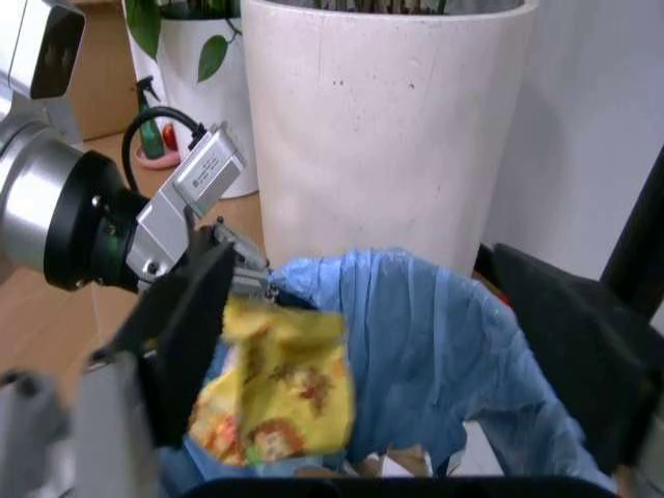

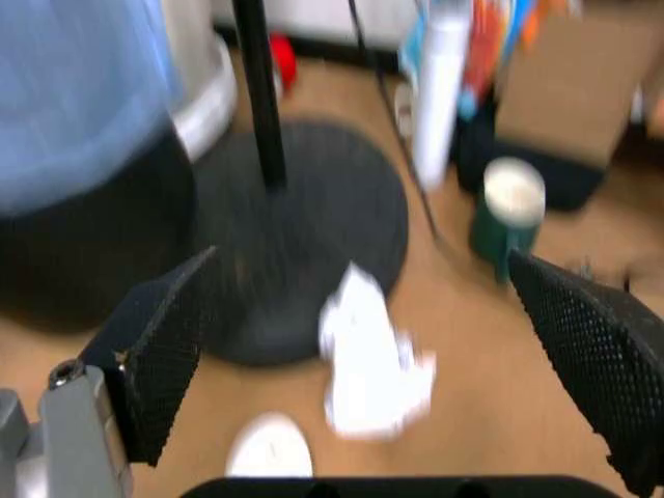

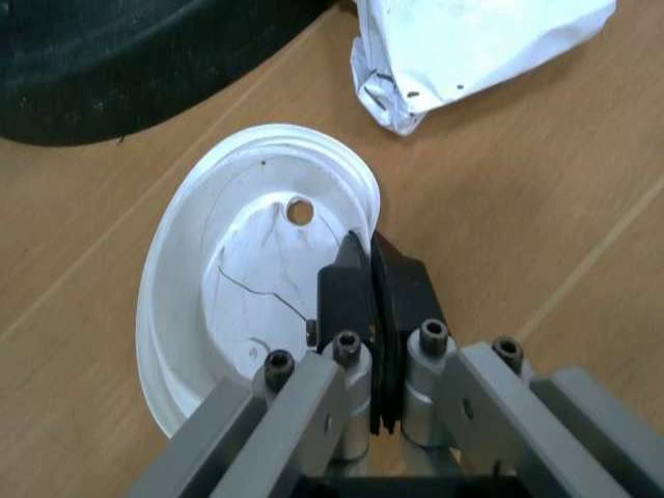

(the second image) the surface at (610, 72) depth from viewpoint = 15.9 inches
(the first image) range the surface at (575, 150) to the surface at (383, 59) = 20.0 inches
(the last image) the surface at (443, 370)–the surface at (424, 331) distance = 0.4 inches
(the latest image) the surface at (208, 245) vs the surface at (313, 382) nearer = the surface at (313, 382)
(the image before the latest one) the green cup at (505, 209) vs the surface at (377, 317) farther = the green cup at (505, 209)
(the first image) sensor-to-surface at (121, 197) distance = 7.5 inches
